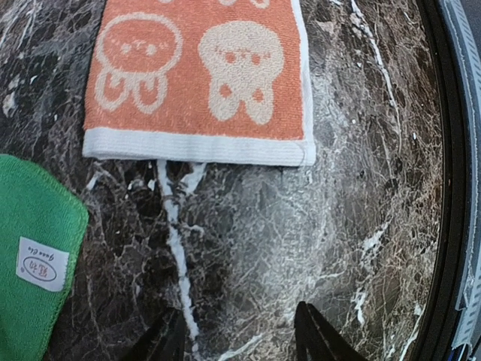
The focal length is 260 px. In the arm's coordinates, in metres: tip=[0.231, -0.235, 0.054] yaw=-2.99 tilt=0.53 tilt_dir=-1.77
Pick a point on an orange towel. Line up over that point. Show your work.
Orange towel: at (199, 80)
Where the gripper would land: (224, 286)
Gap right in the picture ≈ -0.013 m
Gap up in the picture ≈ 0.110 m
Picture right, in the arm's axes = (cos(yaw), sin(yaw)) = (cos(-2.99), sin(-2.99)) = (-0.989, -0.151)
Picture up, in the arm's axes = (-sin(yaw), cos(yaw)) = (0.151, -0.989)
Move = gap right × picture right + gap up × picture up = -0.013 × (-0.989, -0.151) + 0.110 × (0.151, -0.989) = (0.029, -0.107) m
Target = tip + move = (0.231, -0.235) + (0.029, -0.107) = (0.260, -0.342) m
Length of the move = √(0.029² + (-0.107)²) = 0.111 m
Already lined up (within 0.02 m)? 0.111 ≥ 0.02, so no
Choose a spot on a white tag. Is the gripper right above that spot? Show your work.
White tag: at (42, 263)
Where the gripper would land: (224, 286)
Gap right in the picture ≈ -0.102 m
Gap up in the picture ≈ 0.014 m
Picture right, in the arm's axes = (cos(yaw), sin(yaw)) = (cos(-2.99), sin(-2.99)) = (-0.989, -0.151)
Picture up, in the arm's axes = (-sin(yaw), cos(yaw)) = (0.151, -0.989)
Move = gap right × picture right + gap up × picture up = -0.102 × (-0.989, -0.151) + 0.014 × (0.151, -0.989) = (0.103, 0.002) m
Target = tip + move = (0.231, -0.235) + (0.103, 0.002) = (0.334, -0.233) m
Length of the move = √(0.103² + 0.002²) = 0.103 m
Lined up (within 0.02 m)? 0.103 ≥ 0.02, so no
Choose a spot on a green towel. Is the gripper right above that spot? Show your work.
Green towel: at (42, 217)
Where the gripper would land: (224, 286)
Gap right in the picture ≈ -0.101 m
Gap up in the picture ≈ 0.039 m
Picture right, in the arm's axes = (cos(yaw), sin(yaw)) = (cos(-2.99), sin(-2.99)) = (-0.989, -0.151)
Picture up, in the arm's axes = (-sin(yaw), cos(yaw)) = (0.151, -0.989)
Move = gap right × picture right + gap up × picture up = -0.101 × (-0.989, -0.151) + 0.039 × (0.151, -0.989) = (0.106, -0.023) m
Target = tip + move = (0.231, -0.235) + (0.106, -0.023) = (0.337, -0.258) m
Length of the move = √(0.106² + (-0.023)²) = 0.108 m
Lined up (within 0.02 m)? 0.108 ≥ 0.02, so no
